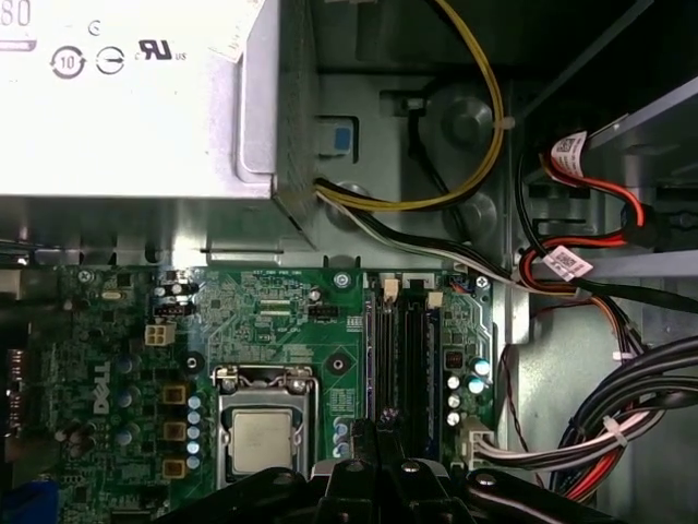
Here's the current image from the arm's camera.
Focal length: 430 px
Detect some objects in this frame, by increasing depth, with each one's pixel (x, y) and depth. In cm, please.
- black cable bundle: [640, 384], 17.0 cm
- silver CPU processor: [268, 416], 21.7 cm
- green computer motherboard: [159, 390], 22.1 cm
- black cable bundle: [453, 247], 22.4 cm
- blue plastic part: [343, 135], 23.9 cm

